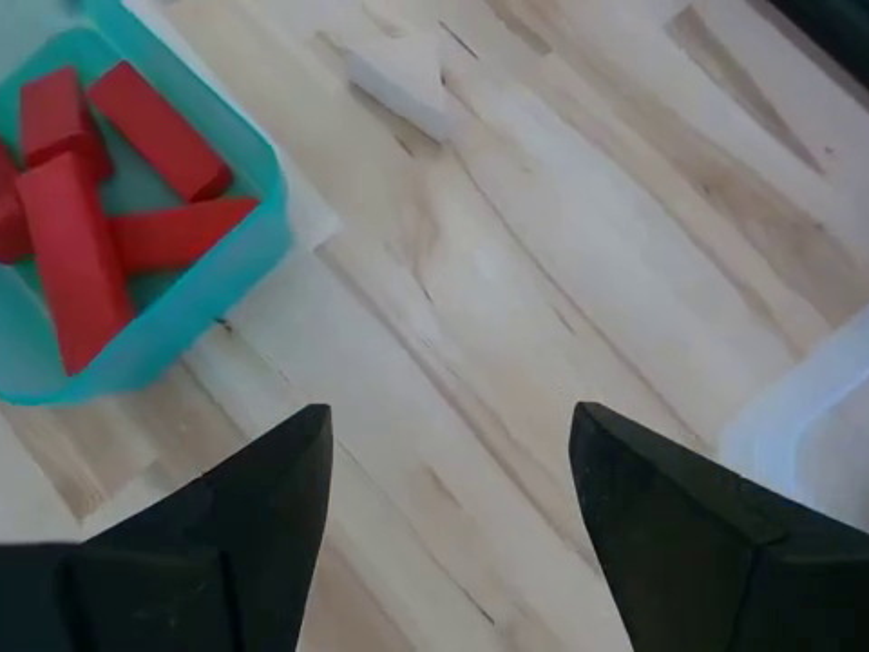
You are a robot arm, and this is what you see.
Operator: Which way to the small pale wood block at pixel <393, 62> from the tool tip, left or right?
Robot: Left.
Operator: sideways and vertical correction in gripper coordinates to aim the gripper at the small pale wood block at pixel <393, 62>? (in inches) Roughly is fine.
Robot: Left 1 inch / up 3 inches.
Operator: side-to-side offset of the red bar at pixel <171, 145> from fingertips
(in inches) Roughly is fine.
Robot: Left 5 inches.
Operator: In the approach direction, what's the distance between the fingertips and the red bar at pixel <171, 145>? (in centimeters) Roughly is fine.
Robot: 18 centimeters.
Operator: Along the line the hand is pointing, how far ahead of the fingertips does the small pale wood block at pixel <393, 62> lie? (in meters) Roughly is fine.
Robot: 0.22 meters.
